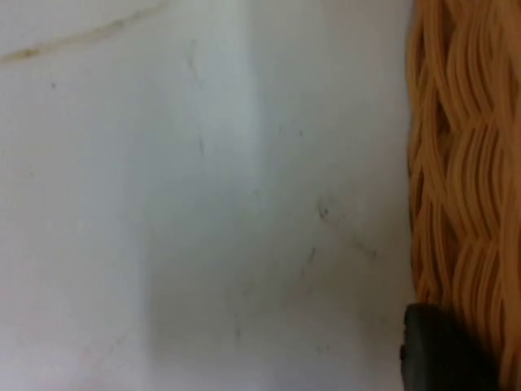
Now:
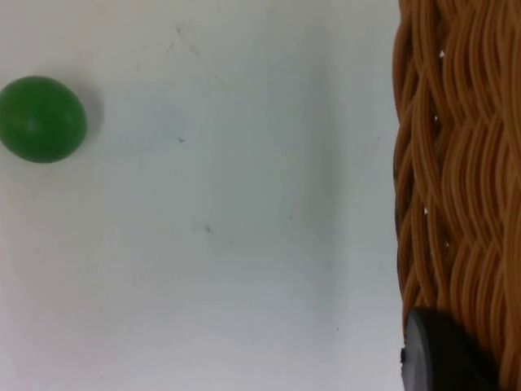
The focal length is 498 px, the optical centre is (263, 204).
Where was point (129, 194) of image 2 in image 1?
out of view
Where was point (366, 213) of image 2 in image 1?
out of view
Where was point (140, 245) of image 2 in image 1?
out of view
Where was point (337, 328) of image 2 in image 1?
out of view
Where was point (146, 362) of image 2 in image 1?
out of view
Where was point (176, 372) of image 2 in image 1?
out of view
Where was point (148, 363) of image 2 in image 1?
out of view
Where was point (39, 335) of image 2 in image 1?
out of view
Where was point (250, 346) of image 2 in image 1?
out of view
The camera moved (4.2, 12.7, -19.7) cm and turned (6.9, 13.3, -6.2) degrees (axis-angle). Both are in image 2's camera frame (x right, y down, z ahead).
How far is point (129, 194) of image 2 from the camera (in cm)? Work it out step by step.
Match in image 1: out of view, so can't triangulate
Estimated depth ~ 29.9 cm
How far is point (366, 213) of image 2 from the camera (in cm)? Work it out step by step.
Match in image 1: out of view, so can't triangulate
Estimated depth ~ 38.1 cm
